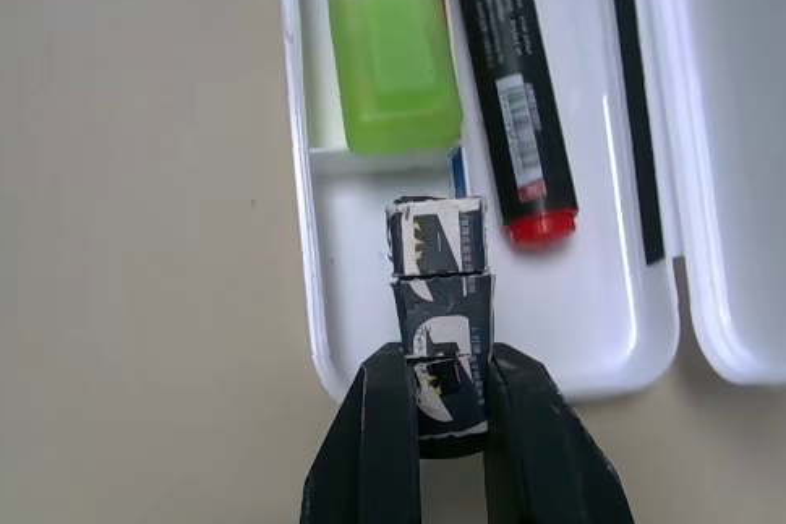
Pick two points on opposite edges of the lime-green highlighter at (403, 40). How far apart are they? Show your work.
Real span ≈ 2.5 cm
Edges: (335, 50), (447, 35)
Span in pixels = √((447 − 335)² + (50 − 35)²) = 113 px
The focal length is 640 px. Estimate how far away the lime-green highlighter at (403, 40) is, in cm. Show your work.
Depth = focal length × real span ÷ span in pixels = 640 × 2.5 ÷ 113 = 14.2 cm
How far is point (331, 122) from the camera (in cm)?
15.6
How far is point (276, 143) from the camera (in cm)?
15.8
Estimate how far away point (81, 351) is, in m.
0.148
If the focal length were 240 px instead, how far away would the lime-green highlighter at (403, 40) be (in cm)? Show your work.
Depth = focal length × real span ÷ span in pixels = 240 × 2.5 ÷ 113 = 5.3 cm
